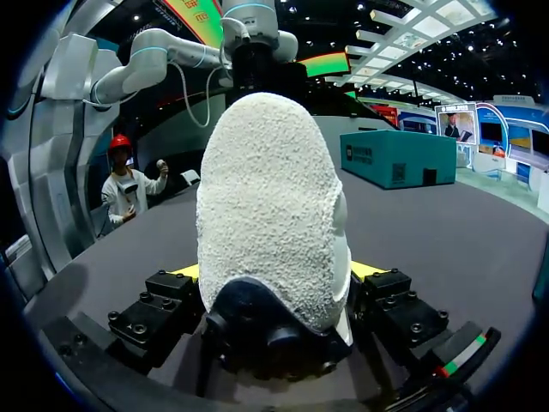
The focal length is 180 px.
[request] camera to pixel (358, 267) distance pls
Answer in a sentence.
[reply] The z-distance from the camera to pixel (358, 267) is 0.091 m.
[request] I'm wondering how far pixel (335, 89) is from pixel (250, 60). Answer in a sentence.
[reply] The estimated distance from pixel (335, 89) to pixel (250, 60) is 2.673 m.
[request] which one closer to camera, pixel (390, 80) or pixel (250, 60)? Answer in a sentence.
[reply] Weighing pixel (390, 80) against pixel (250, 60) for camera distance, the nearer is pixel (250, 60).
